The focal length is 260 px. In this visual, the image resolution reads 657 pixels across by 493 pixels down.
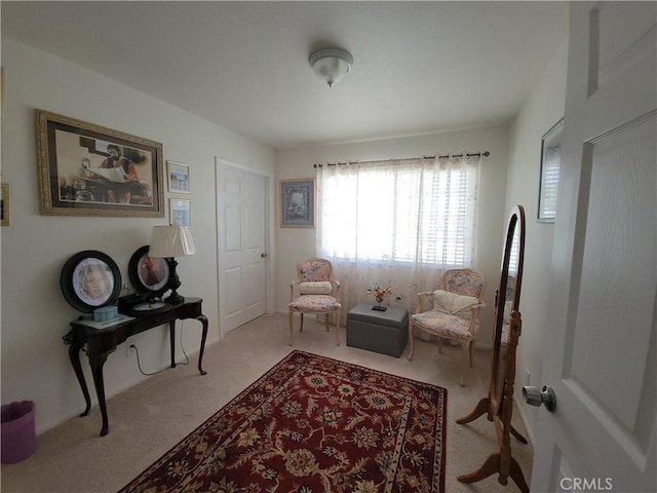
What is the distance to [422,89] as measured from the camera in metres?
2.12

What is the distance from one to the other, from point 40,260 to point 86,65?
136 centimetres

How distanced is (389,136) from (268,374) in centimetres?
295

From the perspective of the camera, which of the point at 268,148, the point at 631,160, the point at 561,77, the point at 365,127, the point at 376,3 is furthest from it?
the point at 268,148

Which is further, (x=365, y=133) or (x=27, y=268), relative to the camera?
(x=365, y=133)

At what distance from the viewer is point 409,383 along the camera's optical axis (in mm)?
2330

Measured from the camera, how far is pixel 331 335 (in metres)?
3.37

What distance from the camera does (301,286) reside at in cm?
340

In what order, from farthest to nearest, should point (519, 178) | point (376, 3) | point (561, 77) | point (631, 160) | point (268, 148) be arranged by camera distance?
point (268, 148) > point (519, 178) > point (561, 77) > point (376, 3) > point (631, 160)

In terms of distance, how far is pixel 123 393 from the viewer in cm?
214

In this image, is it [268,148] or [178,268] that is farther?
[268,148]

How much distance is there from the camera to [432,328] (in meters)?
2.50

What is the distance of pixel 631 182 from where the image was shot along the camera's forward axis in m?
0.54

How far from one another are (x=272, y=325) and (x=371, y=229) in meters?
1.86

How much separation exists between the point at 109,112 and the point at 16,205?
906 mm

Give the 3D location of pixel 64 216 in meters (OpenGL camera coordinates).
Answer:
(-1.82, 0.21, -1.82)

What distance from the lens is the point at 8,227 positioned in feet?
5.25

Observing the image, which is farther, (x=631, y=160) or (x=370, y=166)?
(x=370, y=166)

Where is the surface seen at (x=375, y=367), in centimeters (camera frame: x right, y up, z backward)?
(46, -119, -261)

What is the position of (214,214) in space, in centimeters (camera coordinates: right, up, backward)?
(-130, 37, -301)

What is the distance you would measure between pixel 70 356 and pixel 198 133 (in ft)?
7.15

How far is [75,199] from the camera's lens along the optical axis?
1874 millimetres

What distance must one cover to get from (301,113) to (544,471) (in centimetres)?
283
